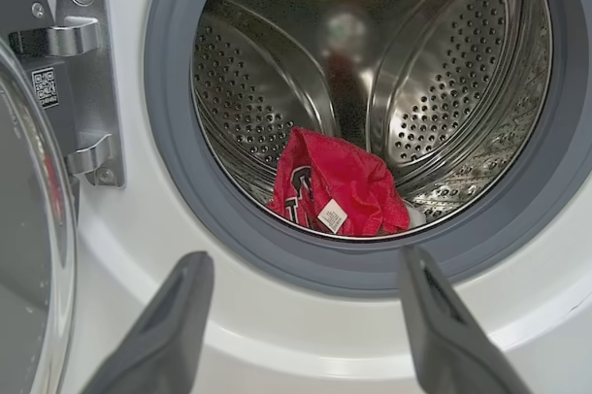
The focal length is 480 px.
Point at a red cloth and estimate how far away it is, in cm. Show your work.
Position in the image: (325, 169)
Edges: (278, 170), (405, 206)
Size in the image = √((405 − 278)² + (206 − 170)²) = 132 px
Physical size ≈ 14.1 cm
Distance = focal length × physical size ÷ size in the image = 480 × 14.1 ÷ 132 = 51.3 cm
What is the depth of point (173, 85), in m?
0.31
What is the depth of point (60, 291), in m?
0.17
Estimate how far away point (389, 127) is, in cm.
68.0
